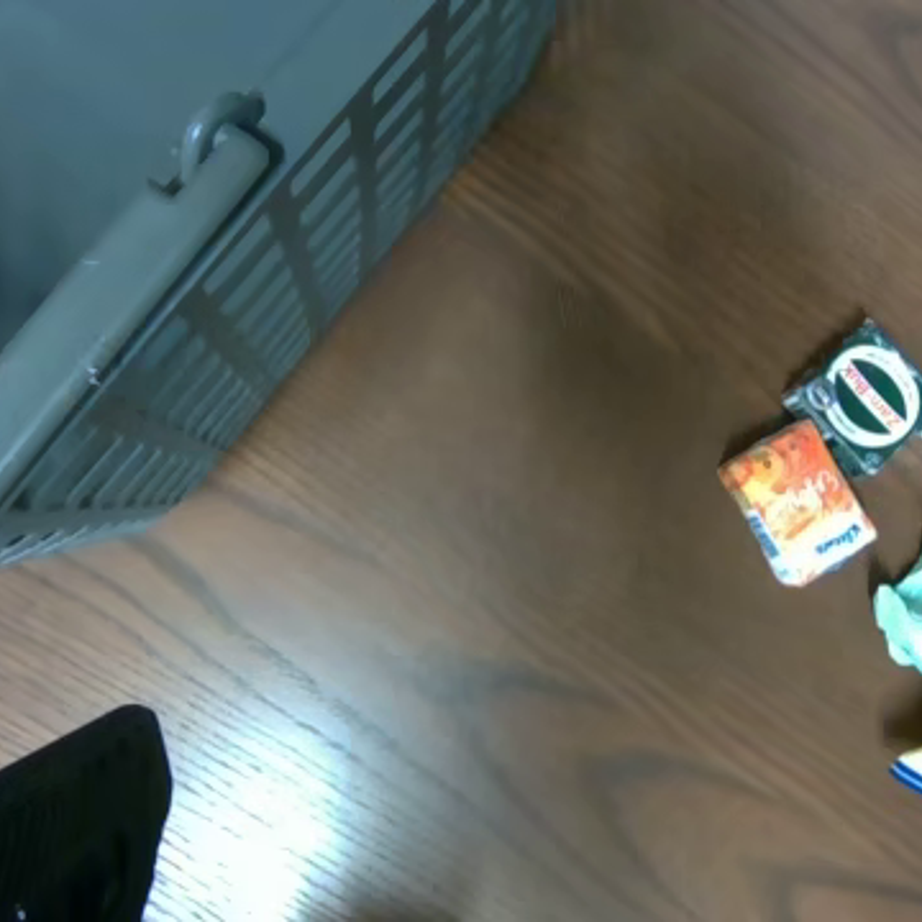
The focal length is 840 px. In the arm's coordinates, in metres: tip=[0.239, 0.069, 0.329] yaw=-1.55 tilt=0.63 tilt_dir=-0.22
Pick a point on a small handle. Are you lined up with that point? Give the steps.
Small handle: at (239, 106)
Spot straight below the gripper: (445, 623)
Gap right in the picture: about -0.053 m
Gap up in the picture: about 0.110 m
Picture right, in the arm's axes = (cos(yaw), sin(yaw)) = (cos(-1.55), sin(-1.55)) = (0.021, -1.000)
Picture up, in the arm's axes = (-sin(yaw), cos(yaw)) = (1.000, 0.021)
Move = gap right * picture right + gap up * picture up = -0.053 * (0.021, -1.000) + 0.110 * (1.000, 0.021) = (0.109, 0.055) m
Goal = tip + move = (0.239, 0.069) + (0.109, 0.055) = (0.348, 0.124) m
Distance to move = sqrt(0.109^2 + 0.055^2) = 0.122 m
Lined up (within 0.02 m)? 0.122 >= 0.02, so no
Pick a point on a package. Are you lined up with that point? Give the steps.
Package: at (787, 485)
Spot straight below the gripper: (445, 623)
Gap right in the picture: about 0.173 m
Gap up in the picture: about 0.072 m
Picture right, in the arm's axes = (cos(yaw), sin(yaw)) = (cos(-1.55), sin(-1.55)) = (0.021, -1.000)
Picture up, in the arm's axes = (-sin(yaw), cos(yaw)) = (1.000, 0.021)
Move = gap right * picture right + gap up * picture up = 0.173 * (0.021, -1.000) + 0.072 * (1.000, 0.021) = (0.076, -0.171) m
Goal = tip + move = (0.239, 0.069) + (0.076, -0.171) = (0.315, -0.102) m
Distance to move = sqrt(0.076^2 + (-0.171)^2) = 0.187 m
Lined up (within 0.02 m)? 0.187 >= 0.02, so no
